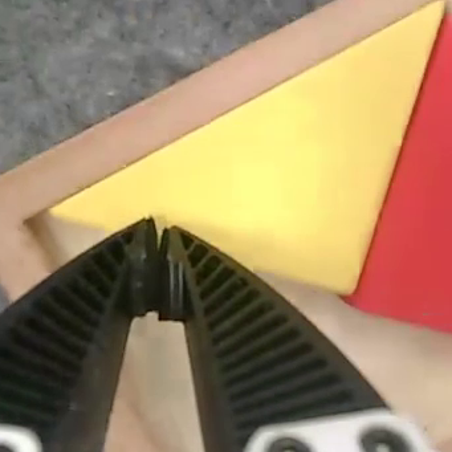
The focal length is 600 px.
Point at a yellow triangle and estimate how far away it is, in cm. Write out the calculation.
Location: (282, 182)
Opposite edges: (245, 104), (346, 293)
Apparent span = √((346 - 245)² + (293 - 104)²) = 214 px
Physical span ≈ 5.0 cm
Depth = focal length × physical span / apparent span = 600 × 5.0 / 214 = 14.0 cm
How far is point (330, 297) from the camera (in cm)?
14.4
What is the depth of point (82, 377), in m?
0.086
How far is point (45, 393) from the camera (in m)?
0.083
